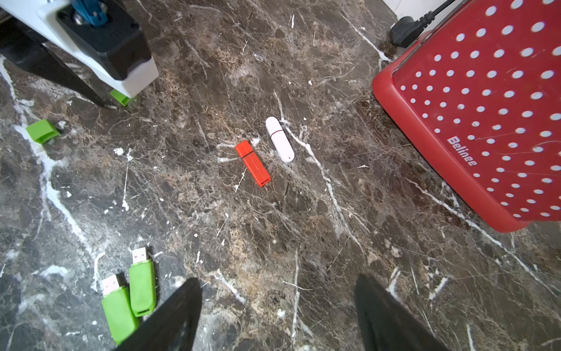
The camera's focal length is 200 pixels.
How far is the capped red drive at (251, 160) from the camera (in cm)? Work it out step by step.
Actual span ≈ 5.6 cm
Opposite edges: (240, 142), (266, 184)
Apparent span = √((266 − 240)² + (184 − 142)²) = 49 px
Distance = focal length × actual span ÷ apparent span = 200 × 5.6 ÷ 49 = 22.9 cm
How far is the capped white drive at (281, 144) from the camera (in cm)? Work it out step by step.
Actual span ≈ 6.1 cm
Opposite edges: (268, 117), (290, 162)
Apparent span = √((290 − 268)² + (162 − 117)²) = 50 px
Distance = focal length × actual span ÷ apparent span = 200 × 6.1 ÷ 50 = 24.4 cm
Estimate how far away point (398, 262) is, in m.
0.250
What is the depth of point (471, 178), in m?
0.257
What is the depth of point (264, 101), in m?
0.265
